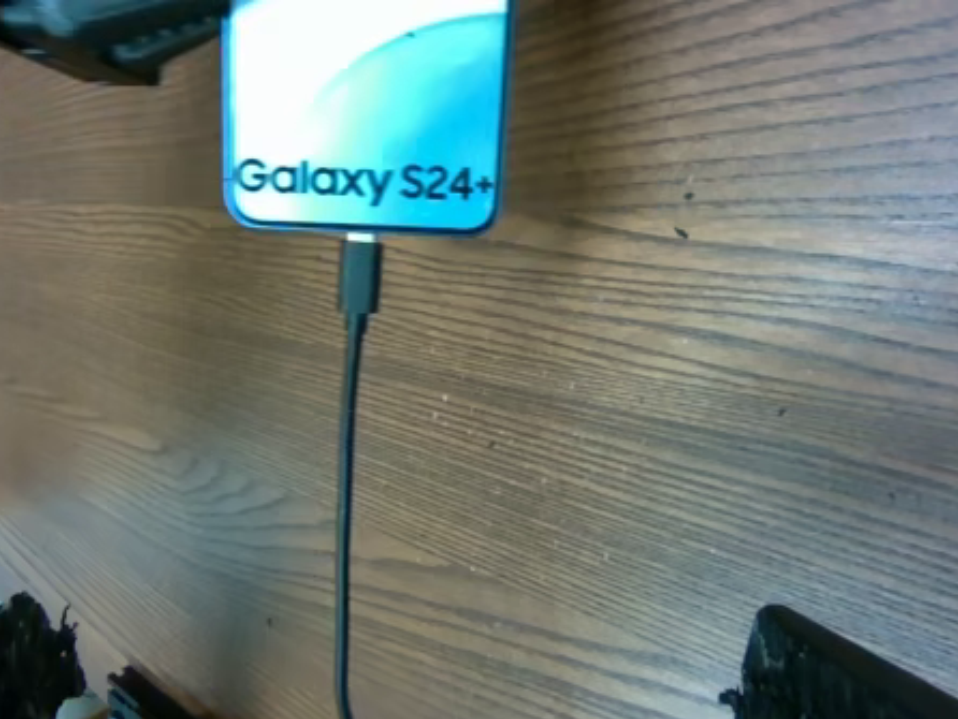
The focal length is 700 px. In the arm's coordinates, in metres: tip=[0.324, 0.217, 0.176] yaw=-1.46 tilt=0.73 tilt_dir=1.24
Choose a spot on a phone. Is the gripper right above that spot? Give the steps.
Phone: at (366, 78)
Where the gripper would land: (754, 429)
Gap right in the picture ≈ -0.071 m
Gap up in the picture ≈ 0.101 m
Picture right, in the arm's axes = (cos(yaw), sin(yaw)) = (cos(-1.46), sin(-1.46)) = (0.111, -0.994)
Picture up, in the arm's axes = (-sin(yaw), cos(yaw)) = (0.994, 0.111)
Move = gap right × picture right + gap up × picture up = -0.071 × (0.111, -0.994) + 0.101 × (0.994, 0.111) = (0.093, 0.082) m
Goal = tip + move = (0.324, 0.217) + (0.093, 0.082) = (0.417, 0.299) m
Length of the move = √(0.093² + 0.082²) = 0.124 m
Lined up (within 0.02 m)? 0.124 ≥ 0.02, so no
